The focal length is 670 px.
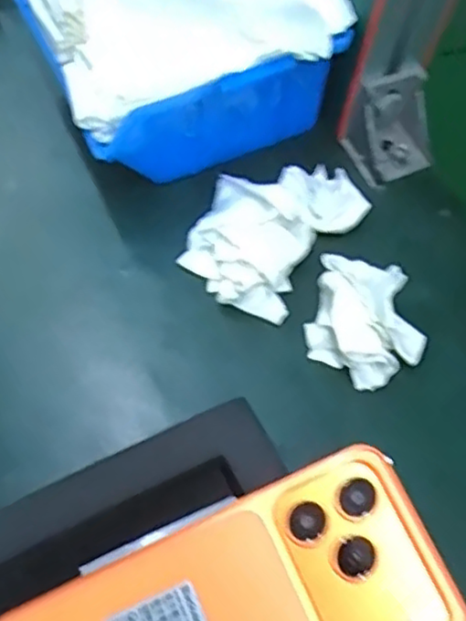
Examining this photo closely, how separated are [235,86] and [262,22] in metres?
0.030

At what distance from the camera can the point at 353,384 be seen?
0.315 m

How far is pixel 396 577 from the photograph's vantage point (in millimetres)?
232

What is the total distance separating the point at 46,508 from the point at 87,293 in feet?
0.390

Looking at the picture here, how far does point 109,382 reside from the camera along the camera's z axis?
1.041 ft

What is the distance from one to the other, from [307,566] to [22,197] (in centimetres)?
24.0

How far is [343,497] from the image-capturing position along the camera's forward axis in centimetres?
24.3

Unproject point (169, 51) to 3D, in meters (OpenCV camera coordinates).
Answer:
(-0.030, -0.122, 0.326)

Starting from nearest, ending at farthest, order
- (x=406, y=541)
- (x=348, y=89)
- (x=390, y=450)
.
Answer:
(x=406, y=541), (x=390, y=450), (x=348, y=89)

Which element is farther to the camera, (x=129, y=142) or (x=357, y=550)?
(x=129, y=142)

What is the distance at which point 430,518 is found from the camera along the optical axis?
1.002 ft

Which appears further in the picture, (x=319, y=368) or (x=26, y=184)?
(x=26, y=184)

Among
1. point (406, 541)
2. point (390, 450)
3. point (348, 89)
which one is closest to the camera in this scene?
point (406, 541)

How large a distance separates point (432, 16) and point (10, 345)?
25.7 cm

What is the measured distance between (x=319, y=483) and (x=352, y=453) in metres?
0.017

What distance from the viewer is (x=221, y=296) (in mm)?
327

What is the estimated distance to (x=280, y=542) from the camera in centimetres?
24.2

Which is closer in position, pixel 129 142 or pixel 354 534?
pixel 354 534

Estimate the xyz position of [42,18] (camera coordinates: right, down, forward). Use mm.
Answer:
(-95, -145, 346)

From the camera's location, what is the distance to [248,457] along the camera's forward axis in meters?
0.272

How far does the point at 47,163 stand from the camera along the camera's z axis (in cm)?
36.6

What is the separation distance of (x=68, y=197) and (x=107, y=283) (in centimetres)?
5.5

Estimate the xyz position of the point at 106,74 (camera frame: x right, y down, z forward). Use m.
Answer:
(-0.060, -0.111, 0.324)
